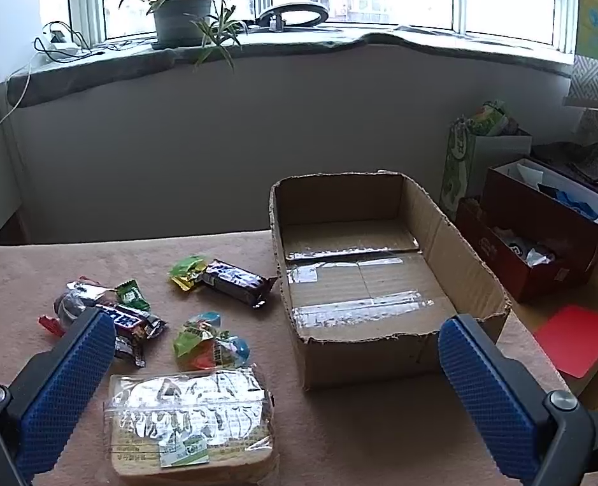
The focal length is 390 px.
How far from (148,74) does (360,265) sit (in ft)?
2.02

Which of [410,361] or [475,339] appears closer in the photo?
[475,339]

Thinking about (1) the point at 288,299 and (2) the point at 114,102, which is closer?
(1) the point at 288,299

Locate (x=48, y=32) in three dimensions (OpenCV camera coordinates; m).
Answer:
(-0.775, -0.635, 0.903)

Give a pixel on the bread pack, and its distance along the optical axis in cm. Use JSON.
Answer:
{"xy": [188, 428], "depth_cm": 22.1}

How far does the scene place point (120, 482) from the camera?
0.690 feet

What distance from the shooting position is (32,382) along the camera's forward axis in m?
0.07

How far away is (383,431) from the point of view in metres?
0.26

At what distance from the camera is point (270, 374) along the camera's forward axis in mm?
303

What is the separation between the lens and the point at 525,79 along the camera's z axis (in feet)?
2.87

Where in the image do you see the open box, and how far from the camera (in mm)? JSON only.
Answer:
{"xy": [463, 259], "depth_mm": 344}

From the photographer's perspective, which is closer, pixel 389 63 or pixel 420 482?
pixel 420 482

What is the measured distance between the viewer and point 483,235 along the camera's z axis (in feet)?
2.69

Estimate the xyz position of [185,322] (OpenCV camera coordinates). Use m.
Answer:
(-0.101, 0.073, 0.341)

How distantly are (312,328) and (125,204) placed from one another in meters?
0.70

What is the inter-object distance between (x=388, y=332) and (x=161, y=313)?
21.2 cm

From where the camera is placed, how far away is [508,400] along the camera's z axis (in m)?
0.07

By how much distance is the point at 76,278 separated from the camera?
0.40m

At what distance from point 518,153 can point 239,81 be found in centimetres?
70.0
